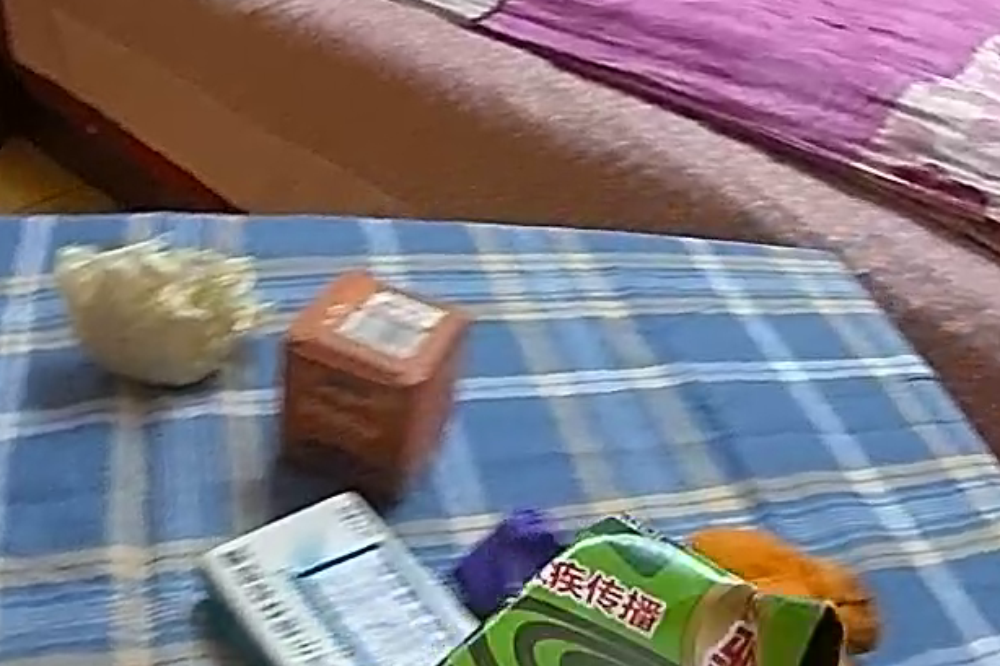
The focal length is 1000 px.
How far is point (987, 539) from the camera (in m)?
0.35
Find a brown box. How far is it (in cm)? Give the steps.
Pixel: (372, 350)
Edges: (329, 471), (400, 291)
Span in the image = √((400 − 329)² + (471 − 291)²) = 193 px
Actual span ≈ 6.0 cm
Distance from the camera = focal length × actual span ÷ span in the image = 1000 × 6.0 ÷ 193 = 31.1 cm
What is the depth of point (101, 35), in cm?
122.6
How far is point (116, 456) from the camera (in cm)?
29.9
